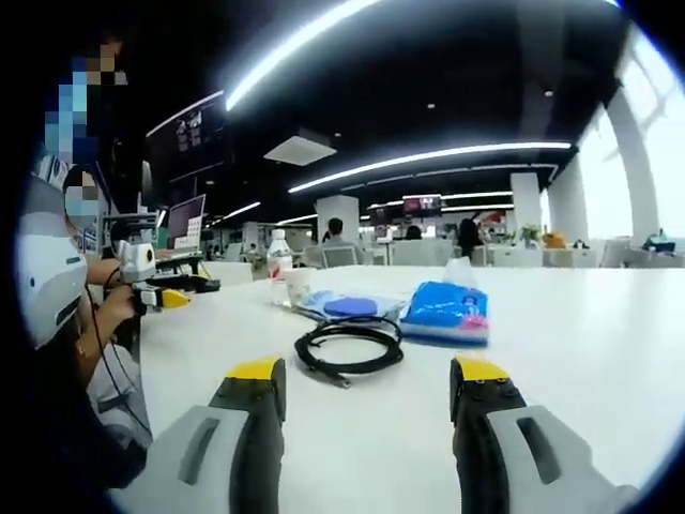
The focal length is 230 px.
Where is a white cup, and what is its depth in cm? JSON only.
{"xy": [298, 278], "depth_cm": 46.4}
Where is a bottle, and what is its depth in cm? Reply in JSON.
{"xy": [279, 256], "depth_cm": 50.7}
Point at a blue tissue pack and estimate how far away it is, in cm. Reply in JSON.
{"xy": [445, 313], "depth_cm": 27.8}
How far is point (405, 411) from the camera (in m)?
0.15
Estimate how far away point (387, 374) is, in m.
0.22
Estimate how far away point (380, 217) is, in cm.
509.7
